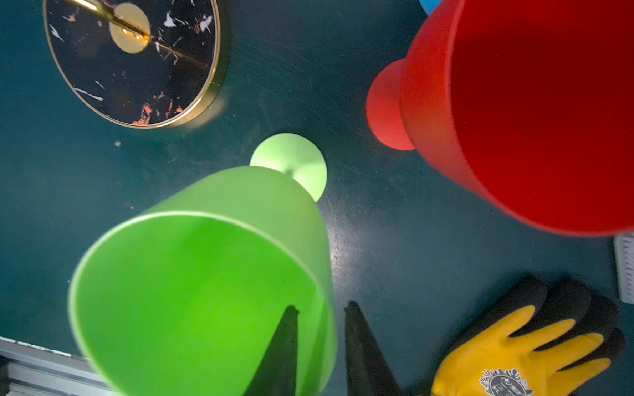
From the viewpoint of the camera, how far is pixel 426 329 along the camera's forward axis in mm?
269

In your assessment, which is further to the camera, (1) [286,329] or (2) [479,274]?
(2) [479,274]

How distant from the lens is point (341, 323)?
0.275m

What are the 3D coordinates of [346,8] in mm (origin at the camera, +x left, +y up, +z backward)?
(-25, 152, -195)

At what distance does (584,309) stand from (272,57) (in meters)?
0.354

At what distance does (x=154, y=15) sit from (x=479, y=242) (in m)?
0.350

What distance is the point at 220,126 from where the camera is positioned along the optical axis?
227 mm

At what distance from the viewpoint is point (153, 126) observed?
0.212 m

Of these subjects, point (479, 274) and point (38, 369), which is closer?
point (479, 274)

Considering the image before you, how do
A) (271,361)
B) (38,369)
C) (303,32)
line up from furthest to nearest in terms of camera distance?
(38,369) → (303,32) → (271,361)

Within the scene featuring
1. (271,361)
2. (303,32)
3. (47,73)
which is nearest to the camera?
(271,361)

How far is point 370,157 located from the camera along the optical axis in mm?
226

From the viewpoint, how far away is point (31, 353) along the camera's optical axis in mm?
318

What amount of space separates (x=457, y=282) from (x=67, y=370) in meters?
0.478

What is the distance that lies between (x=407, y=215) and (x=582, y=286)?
0.558 feet

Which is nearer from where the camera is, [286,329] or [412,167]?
[286,329]

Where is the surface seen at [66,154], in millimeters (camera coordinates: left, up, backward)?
(259, 43, -246)

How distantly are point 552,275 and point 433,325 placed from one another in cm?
12.4

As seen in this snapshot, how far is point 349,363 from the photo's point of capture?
0.091 meters

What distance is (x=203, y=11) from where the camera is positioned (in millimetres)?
185

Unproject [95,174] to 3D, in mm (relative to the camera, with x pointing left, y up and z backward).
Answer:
(232, 24, -249)

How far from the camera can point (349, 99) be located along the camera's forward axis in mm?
214

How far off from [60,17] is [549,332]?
1.659 feet
